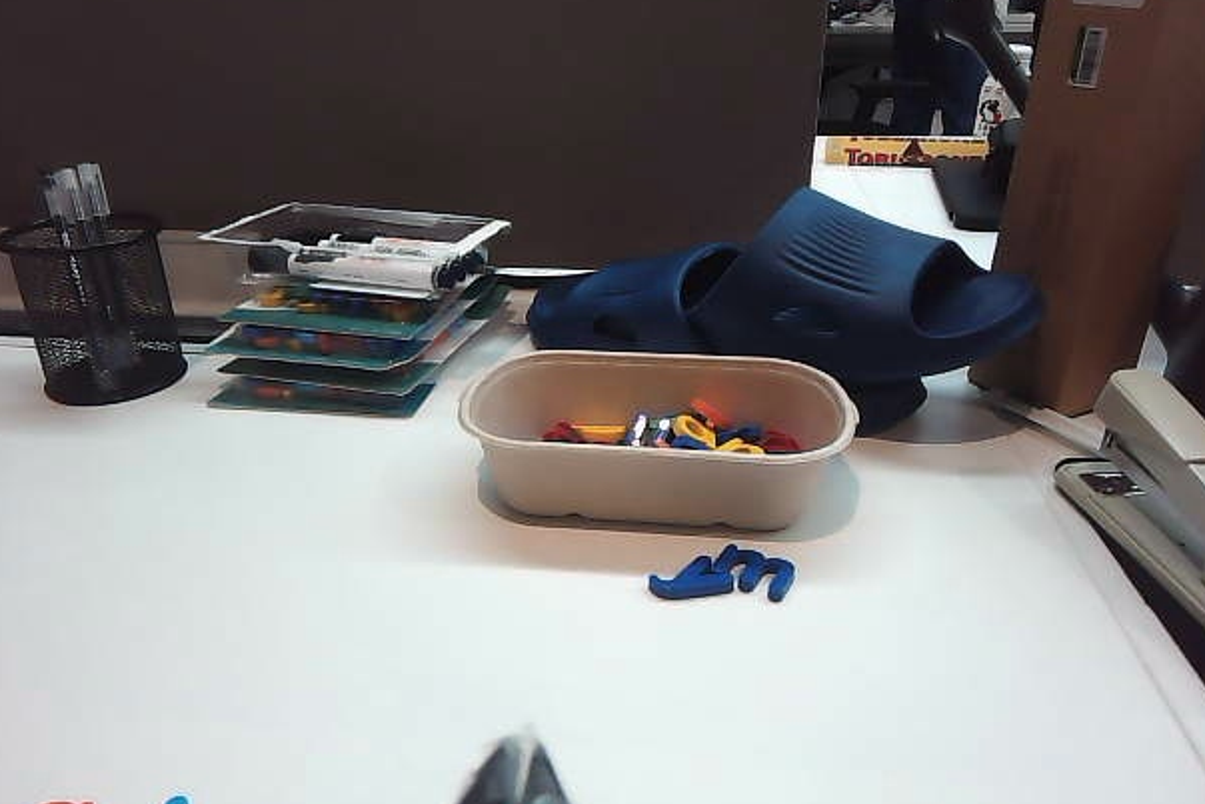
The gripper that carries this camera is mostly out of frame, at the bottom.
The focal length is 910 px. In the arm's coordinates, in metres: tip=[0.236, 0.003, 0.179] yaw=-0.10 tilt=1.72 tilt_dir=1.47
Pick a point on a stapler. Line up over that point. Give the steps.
Stapler: pixel (1164, 467)
Where the gripper would land: below the picture
Error right in the picture ≈ 0.242 m
Error up in the picture ≈ 0.286 m
Picture right, in the arm's axes = (cos(yaw), sin(yaw)) = (cos(-0.10), sin(-0.10)) = (0.995, -0.100)
Picture up, in the arm's axes = (-sin(yaw), cos(yaw)) = (0.100, 0.995)
Move = error right * picture right + error up * picture up = 0.242 * (0.995, -0.100) + 0.286 * (0.100, 0.995) = (0.269, 0.260) m
Target = tip + move = (0.236, 0.003) + (0.269, 0.260) = (0.505, 0.263) m
Distance to move = sqrt(0.269^2 + 0.260^2) = 0.374 m
Lined up before the move (within 0.02 m)? 0.374 >= 0.02, so no
